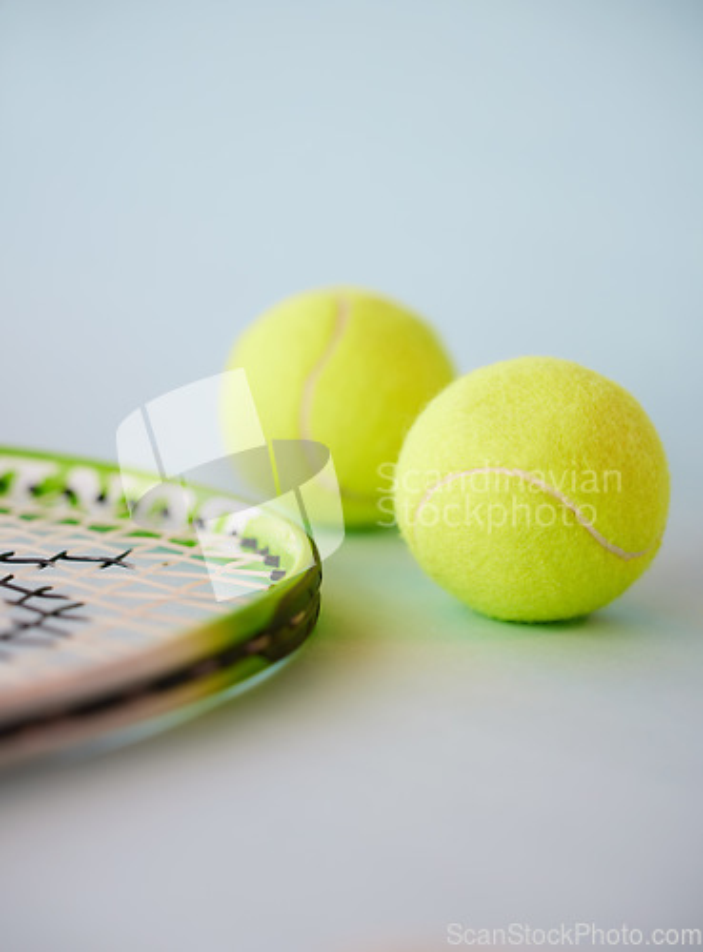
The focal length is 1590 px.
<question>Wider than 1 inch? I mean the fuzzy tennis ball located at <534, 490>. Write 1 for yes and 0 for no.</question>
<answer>1</answer>
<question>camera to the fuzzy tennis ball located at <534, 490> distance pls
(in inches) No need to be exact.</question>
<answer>15 inches.</answer>
